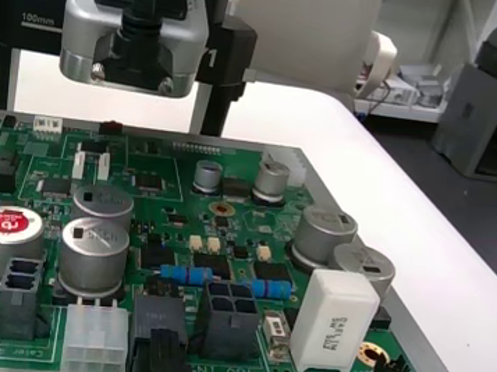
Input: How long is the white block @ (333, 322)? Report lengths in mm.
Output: Maybe 25 mm.
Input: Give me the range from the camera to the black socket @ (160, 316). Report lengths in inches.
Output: About 5.0 in from the camera.
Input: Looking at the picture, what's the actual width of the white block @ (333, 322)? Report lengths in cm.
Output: 1.6 cm
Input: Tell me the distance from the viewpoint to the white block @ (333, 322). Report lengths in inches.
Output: The camera is 5.0 in from the white block @ (333, 322).
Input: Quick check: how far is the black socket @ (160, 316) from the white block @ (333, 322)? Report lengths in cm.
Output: Roughly 4.0 cm in a straight line.
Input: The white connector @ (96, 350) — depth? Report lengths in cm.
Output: 12.0 cm, roughly.
